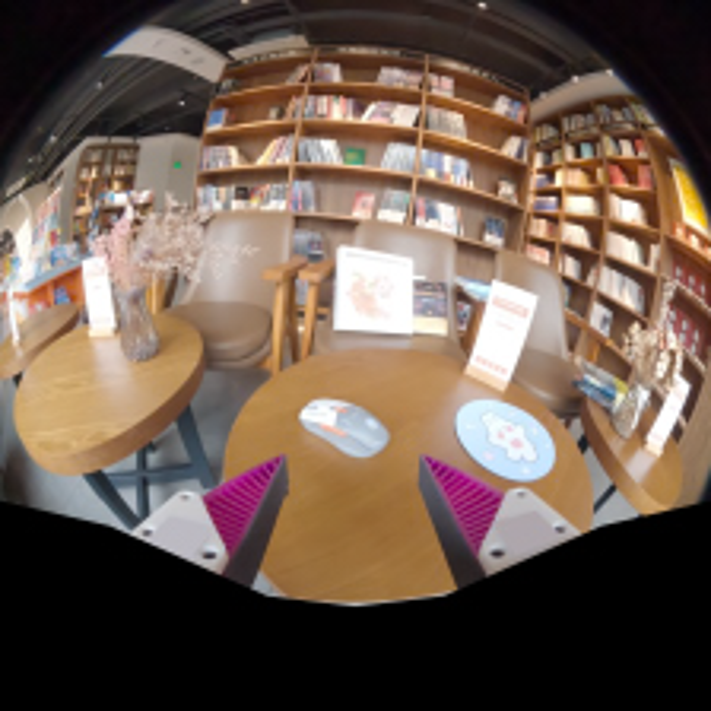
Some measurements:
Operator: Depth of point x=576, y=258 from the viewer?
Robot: 220.3 centimetres
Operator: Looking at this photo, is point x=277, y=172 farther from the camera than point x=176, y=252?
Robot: Yes
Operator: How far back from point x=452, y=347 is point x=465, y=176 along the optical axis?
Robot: 60.1 centimetres
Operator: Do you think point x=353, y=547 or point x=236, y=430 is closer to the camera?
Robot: Point x=353, y=547
